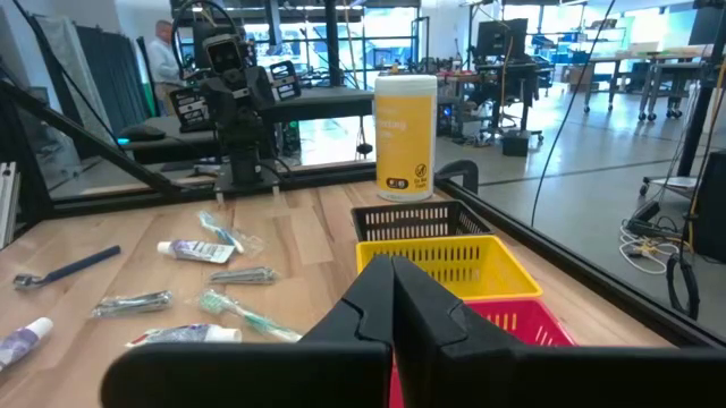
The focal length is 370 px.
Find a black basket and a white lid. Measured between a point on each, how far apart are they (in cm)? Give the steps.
Black basket: pixel (442, 219), depth ~ 51.9 cm
White lid: pixel (41, 326), depth ~ 34.5 cm
Difference across the image ~ 42.9 cm
Depth difference = 51.9 - 34.5 = 17.4 cm
Total distance = sqrt(difference across the image**2 + depth difference**2) = sqrt(42.9**2 + 17.4**2) = 46.3 cm
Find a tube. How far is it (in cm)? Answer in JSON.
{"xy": [185, 249], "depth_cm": 48.6}
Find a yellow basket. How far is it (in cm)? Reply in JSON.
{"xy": [470, 262], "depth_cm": 40.5}
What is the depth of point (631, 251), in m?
2.099
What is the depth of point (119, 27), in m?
4.270
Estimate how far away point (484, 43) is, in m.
3.803
